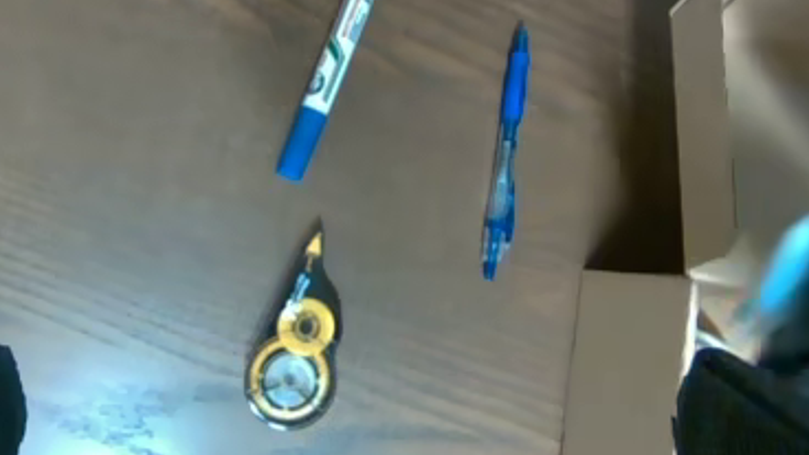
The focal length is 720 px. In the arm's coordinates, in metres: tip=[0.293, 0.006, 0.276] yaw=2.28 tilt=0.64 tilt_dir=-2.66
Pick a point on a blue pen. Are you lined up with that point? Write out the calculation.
Blue pen: pixel (504, 154)
Going straight down, the gripper lands at: (249, 285)
Offset right in the image ≈ 0.140 m
Offset up in the image ≈ 0.072 m
Image right, in the arm's axes = (cos(yaw), sin(yaw)) = (cos(2.28), sin(2.28)) = (-0.651, 0.759)
Image up, in the arm's axes = (-sin(yaw), cos(yaw)) = (-0.759, -0.651)
Move = offset right × image right + offset up × image up = 0.140 × (-0.651, 0.759) + 0.072 × (-0.759, -0.651) = (-0.146, 0.059) m
Goal = tip + move = (0.293, 0.006) + (-0.146, 0.059) = (0.147, 0.065) m
Distance to move = √((-0.146)² + 0.059²) = 0.157 m
Lined up (within 0.02 m)? 0.157 ≥ 0.02, so no
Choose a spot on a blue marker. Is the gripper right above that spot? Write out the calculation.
Blue marker: pixel (335, 64)
Going straight down, the gripper lands at: (249, 285)
Offset right in the image ≈ 0.041 m
Offset up in the image ≈ 0.117 m
Image right, in the arm's axes = (cos(yaw), sin(yaw)) = (cos(2.28), sin(2.28)) = (-0.651, 0.759)
Image up, in the arm's axes = (-sin(yaw), cos(yaw)) = (-0.759, -0.651)
Move = offset right × image right + offset up × image up = 0.041 × (-0.651, 0.759) + 0.117 × (-0.759, -0.651) = (-0.115, -0.045) m
Goal = tip + move = (0.293, 0.006) + (-0.115, -0.045) = (0.178, -0.039) m
Distance to move = √((-0.115)² + (-0.045)²) = 0.123 m
Lined up (within 0.02 m)? 0.123 ≥ 0.02, so no
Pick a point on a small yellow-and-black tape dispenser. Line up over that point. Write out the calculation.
Small yellow-and-black tape dispenser: pixel (291, 359)
Going straight down, the gripper lands at: (249, 285)
Offset right in the image ≈ 0.021 m
Offset up in the image ≈ -0.037 m
Image right, in the arm's axes = (cos(yaw), sin(yaw)) = (cos(2.28), sin(2.28)) = (-0.651, 0.759)
Image up, in the arm's axes = (-sin(yaw), cos(yaw)) = (-0.759, -0.651)
Move = offset right × image right + offset up × image up = 0.021 × (-0.651, 0.759) + (-0.037) × (-0.759, -0.651) = (0.014, 0.040) m
Goal = tip + move = (0.293, 0.006) + (0.014, 0.040) = (0.307, 0.046) m
Distance to move = √(0.014² + 0.040²) = 0.042 m
Lined up before the move (within 0.02 m)? 0.042 ≥ 0.02, so no
